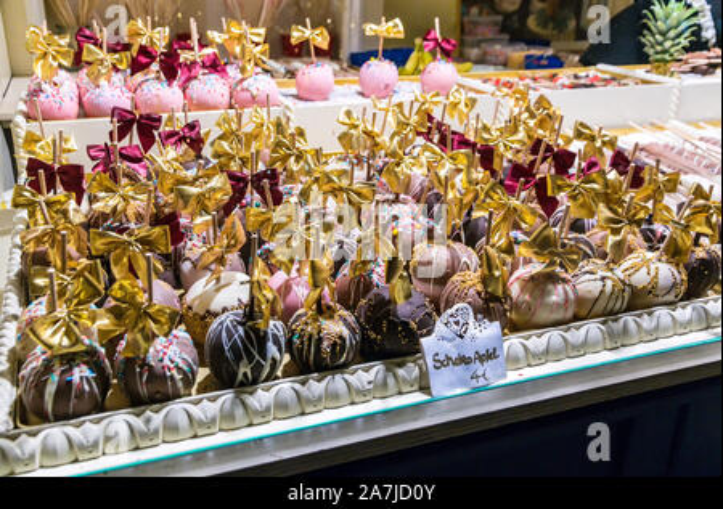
**Could you tell me whether the pink glazed apple at pixel (53, 98) would fit into a gap 5 inches wide?**
yep

**Depth-wise, the gold ribbon bow at pixel (68, 321) or the pink ribbon bow at pixel (124, 156): which comes first?**
the gold ribbon bow

**I'm wondering whether the price label at pixel (463, 352) is less wide than 1.6 inches.**
nope

**From this photo, how wide is the wooden stick at pixel (253, 272)? Report lengths in inches.**
0.2 inches

**In terms of depth, which comes first from the camera: the pink glazed apple at pixel (53, 98) or the wooden stick at pixel (253, 272)?**
the wooden stick

